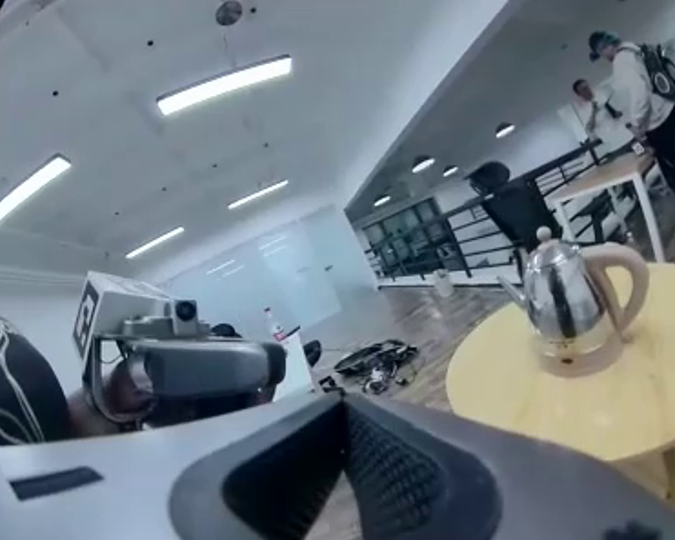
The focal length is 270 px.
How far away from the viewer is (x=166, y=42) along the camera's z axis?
190.3cm

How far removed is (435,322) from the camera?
2.794m

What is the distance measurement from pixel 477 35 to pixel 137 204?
220.42 inches

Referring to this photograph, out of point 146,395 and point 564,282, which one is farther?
point 564,282

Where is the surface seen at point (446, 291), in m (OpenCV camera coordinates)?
(1.397, 0.288, 3.372)

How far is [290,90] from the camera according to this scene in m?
3.421

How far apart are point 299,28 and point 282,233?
396.0 centimetres

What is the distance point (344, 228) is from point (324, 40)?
381.9cm

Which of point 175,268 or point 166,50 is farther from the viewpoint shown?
point 175,268

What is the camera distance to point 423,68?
226.3 centimetres

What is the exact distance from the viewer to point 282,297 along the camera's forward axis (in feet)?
18.901

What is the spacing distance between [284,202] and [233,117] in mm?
2415

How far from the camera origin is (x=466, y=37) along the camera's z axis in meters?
1.651

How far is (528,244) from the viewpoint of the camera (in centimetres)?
132.5

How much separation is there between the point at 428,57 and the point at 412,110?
0.632m

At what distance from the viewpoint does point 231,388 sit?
179mm

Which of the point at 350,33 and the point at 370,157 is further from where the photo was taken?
the point at 370,157

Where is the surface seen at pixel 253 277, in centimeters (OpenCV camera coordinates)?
(-176.2, 16.0, 567.0)

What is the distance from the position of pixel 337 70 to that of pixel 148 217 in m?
4.605

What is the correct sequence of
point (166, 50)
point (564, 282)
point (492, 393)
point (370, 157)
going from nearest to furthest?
point (564, 282) < point (492, 393) < point (166, 50) < point (370, 157)

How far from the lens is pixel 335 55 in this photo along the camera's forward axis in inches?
116.08

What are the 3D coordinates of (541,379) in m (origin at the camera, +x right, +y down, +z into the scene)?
(0.351, 0.193, 0.394)

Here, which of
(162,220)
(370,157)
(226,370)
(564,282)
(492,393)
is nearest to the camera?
(226,370)
